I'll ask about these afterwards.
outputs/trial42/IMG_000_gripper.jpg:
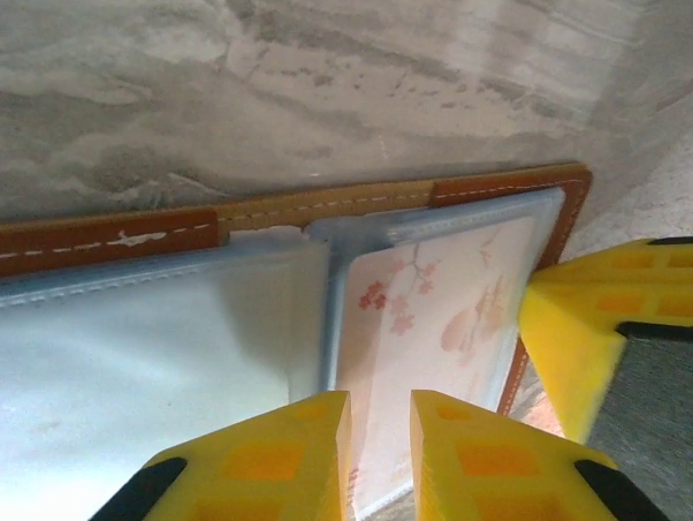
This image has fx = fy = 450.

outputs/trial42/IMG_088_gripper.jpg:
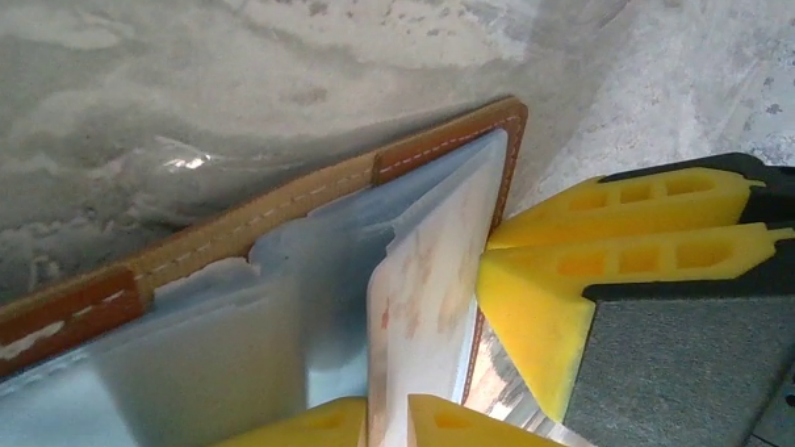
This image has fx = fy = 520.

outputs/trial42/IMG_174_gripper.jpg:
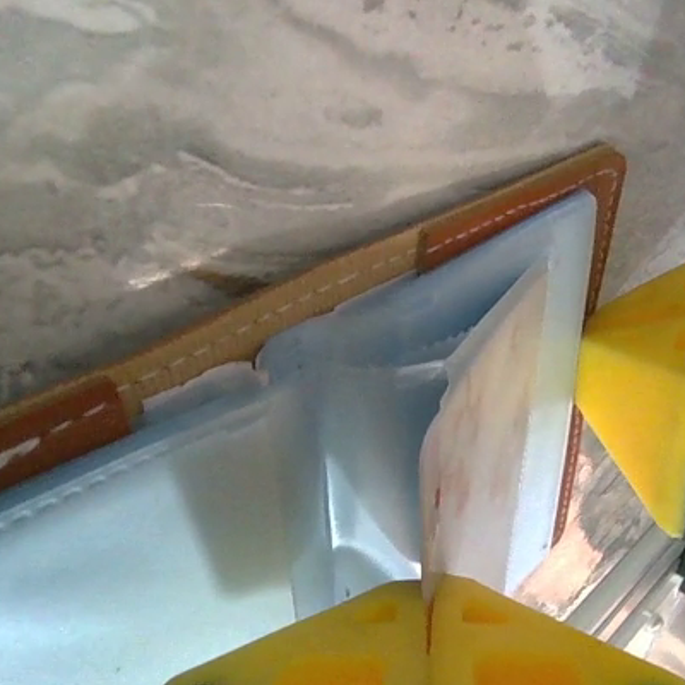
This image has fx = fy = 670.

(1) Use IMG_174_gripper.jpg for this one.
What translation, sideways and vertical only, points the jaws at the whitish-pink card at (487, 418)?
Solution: 0.009 m to the right, 0.021 m up.
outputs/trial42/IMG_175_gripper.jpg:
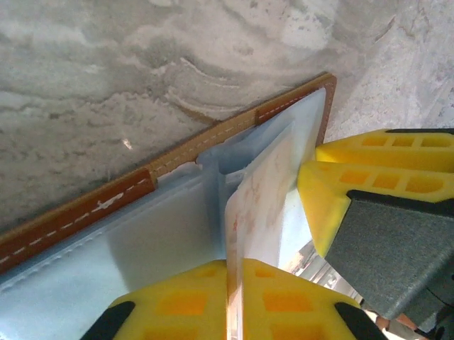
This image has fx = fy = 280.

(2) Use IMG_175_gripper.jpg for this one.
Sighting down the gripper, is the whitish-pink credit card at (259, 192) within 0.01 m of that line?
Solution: No.
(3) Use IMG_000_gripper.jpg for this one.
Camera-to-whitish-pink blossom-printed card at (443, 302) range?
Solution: 0.108 m.
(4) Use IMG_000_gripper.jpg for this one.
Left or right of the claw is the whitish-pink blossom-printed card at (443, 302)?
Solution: Right.
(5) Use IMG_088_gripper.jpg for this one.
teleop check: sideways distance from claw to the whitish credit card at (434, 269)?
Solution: 0.009 m to the right.
